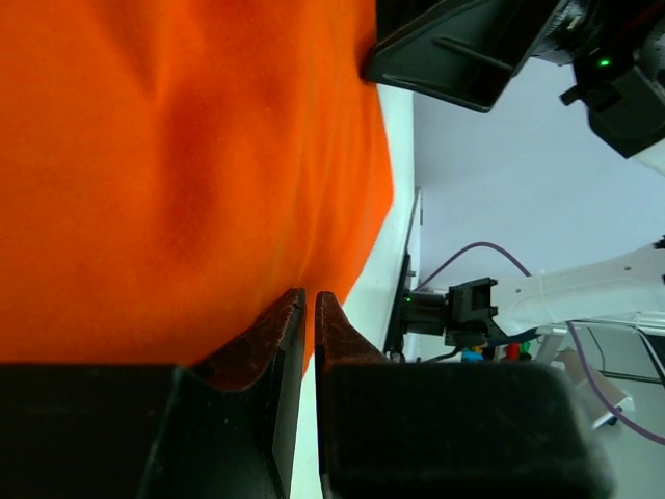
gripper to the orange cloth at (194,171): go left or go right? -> left
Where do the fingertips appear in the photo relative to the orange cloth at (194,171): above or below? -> below
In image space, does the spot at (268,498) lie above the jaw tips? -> no
